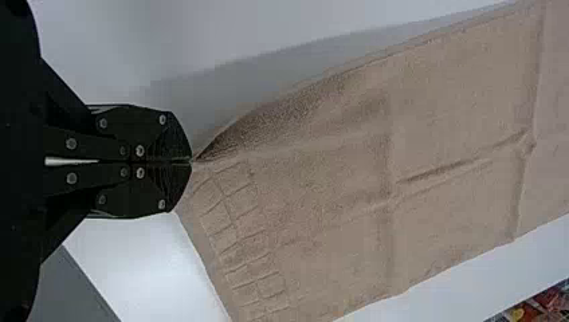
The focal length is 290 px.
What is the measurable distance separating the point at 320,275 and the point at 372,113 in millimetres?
201

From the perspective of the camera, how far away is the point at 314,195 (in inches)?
12.03

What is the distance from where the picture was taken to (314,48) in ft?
0.833

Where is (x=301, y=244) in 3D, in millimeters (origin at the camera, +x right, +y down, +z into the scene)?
(14, 95, 324)

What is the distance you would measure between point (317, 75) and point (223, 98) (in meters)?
0.086

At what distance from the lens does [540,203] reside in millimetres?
433

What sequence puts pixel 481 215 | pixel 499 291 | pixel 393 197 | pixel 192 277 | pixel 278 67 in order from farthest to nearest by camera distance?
pixel 499 291 > pixel 481 215 > pixel 393 197 > pixel 192 277 > pixel 278 67

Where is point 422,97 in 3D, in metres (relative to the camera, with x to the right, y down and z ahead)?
(0.139, -0.065, 0.302)

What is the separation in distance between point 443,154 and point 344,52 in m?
0.177

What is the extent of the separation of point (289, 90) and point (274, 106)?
2.0 centimetres

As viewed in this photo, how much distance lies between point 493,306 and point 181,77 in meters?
0.609

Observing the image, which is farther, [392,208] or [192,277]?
[392,208]

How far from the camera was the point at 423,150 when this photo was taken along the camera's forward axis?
0.328 meters

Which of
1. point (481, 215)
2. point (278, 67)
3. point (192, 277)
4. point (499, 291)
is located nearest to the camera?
point (278, 67)

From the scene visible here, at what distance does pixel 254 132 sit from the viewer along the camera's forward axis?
0.259m

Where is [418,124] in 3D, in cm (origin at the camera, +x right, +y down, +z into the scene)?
(13.9, -3.8, 31.3)

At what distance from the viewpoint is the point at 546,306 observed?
1333 millimetres

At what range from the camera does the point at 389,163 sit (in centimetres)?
31.9

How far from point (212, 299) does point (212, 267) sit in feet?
0.148

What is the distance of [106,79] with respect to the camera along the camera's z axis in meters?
0.218

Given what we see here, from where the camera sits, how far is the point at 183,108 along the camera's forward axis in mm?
241

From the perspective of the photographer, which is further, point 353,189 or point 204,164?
point 353,189

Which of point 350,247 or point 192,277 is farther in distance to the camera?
point 350,247
